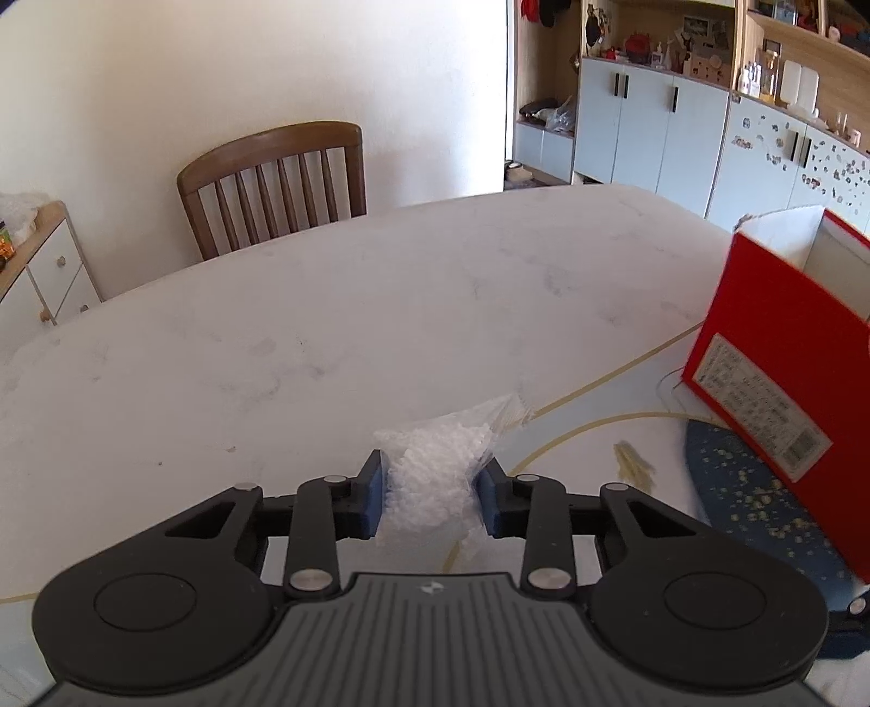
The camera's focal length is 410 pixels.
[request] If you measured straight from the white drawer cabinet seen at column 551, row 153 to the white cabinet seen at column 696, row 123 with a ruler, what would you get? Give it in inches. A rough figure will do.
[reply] 46
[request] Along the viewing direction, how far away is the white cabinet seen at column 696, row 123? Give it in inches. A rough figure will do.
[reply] 57
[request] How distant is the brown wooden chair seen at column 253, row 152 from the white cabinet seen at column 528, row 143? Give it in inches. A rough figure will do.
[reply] 95
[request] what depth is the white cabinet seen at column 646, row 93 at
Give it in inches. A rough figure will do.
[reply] 63
